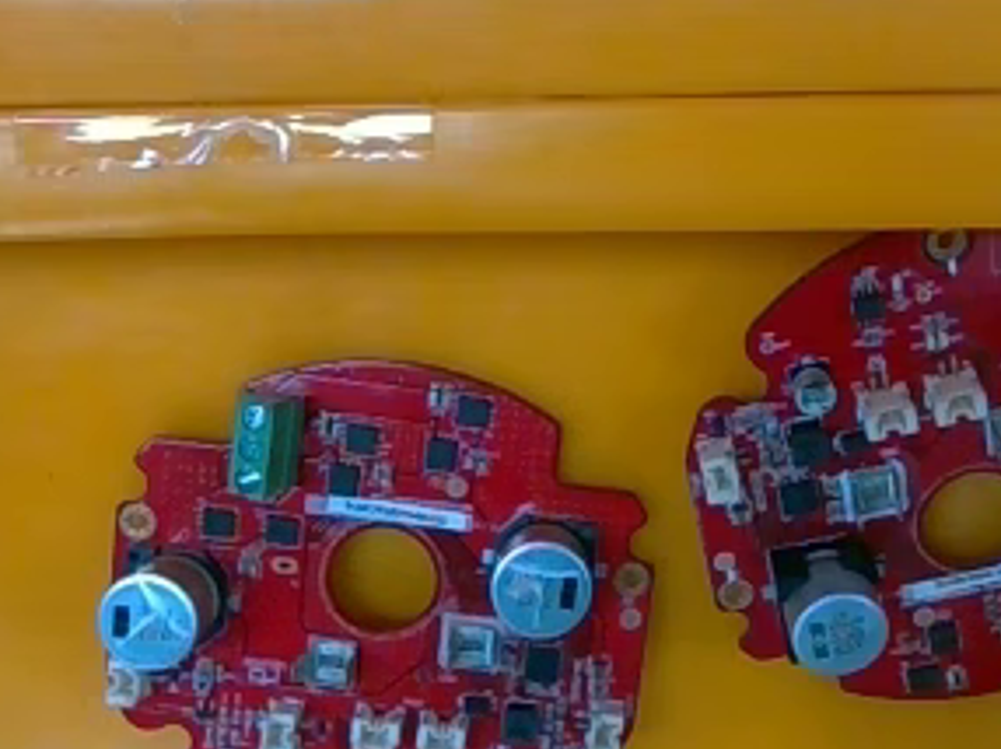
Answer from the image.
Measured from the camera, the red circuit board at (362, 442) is 23 centimeters away.
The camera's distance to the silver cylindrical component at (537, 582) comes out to 22 centimeters.
